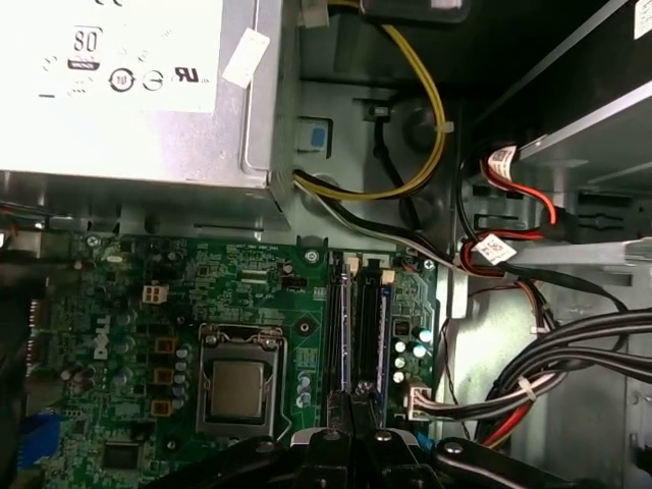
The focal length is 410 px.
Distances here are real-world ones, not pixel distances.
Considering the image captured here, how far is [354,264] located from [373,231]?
0.024m

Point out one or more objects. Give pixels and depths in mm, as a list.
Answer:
- blue-green ram stick (386, 326): 233 mm
- grey power supply (133, 83): 106 mm

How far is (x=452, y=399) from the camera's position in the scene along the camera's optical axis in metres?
0.259

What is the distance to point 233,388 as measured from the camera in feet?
0.780

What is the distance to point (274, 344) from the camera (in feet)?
0.798

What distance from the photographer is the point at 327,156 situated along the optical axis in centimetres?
26.2

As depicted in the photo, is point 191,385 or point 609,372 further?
point 609,372

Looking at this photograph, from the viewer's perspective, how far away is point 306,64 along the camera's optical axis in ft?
0.802

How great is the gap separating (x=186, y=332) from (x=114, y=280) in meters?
0.054

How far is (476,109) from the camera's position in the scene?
0.855 ft

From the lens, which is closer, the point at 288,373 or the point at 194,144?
the point at 194,144

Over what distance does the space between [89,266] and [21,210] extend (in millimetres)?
51

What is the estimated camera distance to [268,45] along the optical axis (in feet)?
0.355

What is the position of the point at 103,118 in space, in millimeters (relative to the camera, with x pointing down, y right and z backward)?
(-35, -59, -106)

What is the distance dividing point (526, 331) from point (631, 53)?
0.186 m

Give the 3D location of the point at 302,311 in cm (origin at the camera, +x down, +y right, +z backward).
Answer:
(3.7, -1.4, -24.7)

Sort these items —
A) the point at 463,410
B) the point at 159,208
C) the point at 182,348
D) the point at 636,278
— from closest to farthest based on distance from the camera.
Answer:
the point at 159,208 < the point at 463,410 < the point at 182,348 < the point at 636,278

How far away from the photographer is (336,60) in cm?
23.6
